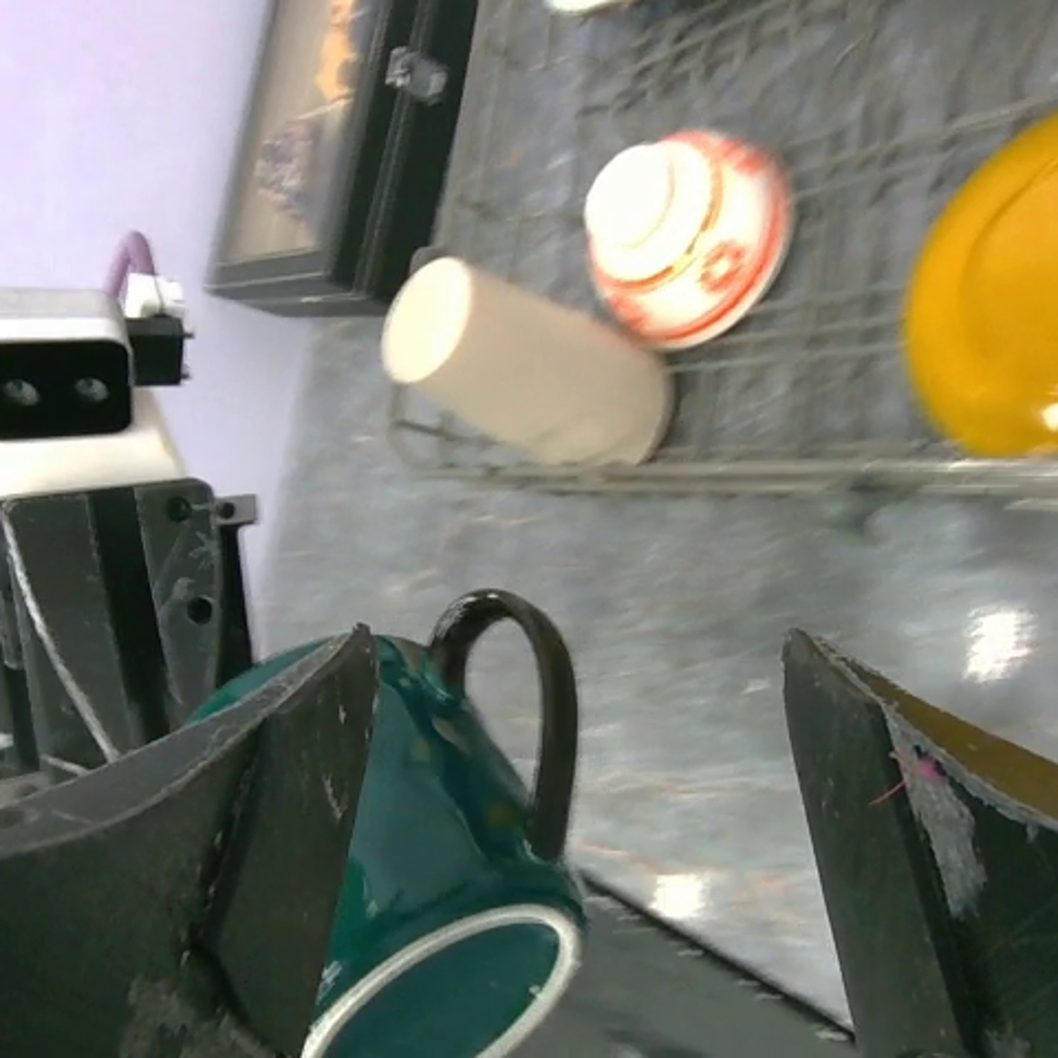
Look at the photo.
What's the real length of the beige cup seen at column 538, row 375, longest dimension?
14.9 centimeters.
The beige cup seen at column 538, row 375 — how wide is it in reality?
6.9 centimeters.
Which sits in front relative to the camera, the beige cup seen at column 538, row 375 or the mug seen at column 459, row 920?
The mug.
